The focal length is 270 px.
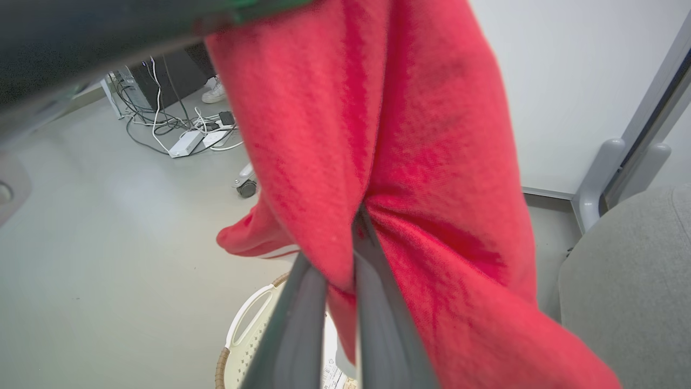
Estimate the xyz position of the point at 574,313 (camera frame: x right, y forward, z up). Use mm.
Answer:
(330, 362, -172)

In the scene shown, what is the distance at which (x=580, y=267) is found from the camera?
1.252 feet

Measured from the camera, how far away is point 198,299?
0.637 meters

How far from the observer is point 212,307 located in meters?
0.616

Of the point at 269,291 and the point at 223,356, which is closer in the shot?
the point at 223,356

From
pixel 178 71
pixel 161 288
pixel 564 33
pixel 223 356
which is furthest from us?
pixel 178 71

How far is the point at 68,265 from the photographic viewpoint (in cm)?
77.6

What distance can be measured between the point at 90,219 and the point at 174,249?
17.88 inches

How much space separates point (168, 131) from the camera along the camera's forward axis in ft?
4.532

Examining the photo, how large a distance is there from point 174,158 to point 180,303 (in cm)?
77.2

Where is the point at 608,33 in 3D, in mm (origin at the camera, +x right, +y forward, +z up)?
(458, 425, 276)

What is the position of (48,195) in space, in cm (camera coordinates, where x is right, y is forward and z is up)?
(-128.7, 109.0, -1.3)

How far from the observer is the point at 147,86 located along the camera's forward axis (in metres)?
1.432

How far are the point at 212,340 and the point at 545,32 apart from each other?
35.26 inches

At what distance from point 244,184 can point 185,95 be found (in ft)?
4.151

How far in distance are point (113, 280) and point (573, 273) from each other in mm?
1051

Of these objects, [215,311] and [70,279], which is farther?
[70,279]

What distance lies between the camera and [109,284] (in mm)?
703

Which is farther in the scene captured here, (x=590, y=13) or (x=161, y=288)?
(x=161, y=288)

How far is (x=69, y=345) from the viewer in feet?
1.921

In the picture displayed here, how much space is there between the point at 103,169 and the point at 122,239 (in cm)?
59.3

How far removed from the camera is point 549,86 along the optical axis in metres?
0.513

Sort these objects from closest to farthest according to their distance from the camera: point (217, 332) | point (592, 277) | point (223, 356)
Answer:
point (592, 277) < point (223, 356) < point (217, 332)
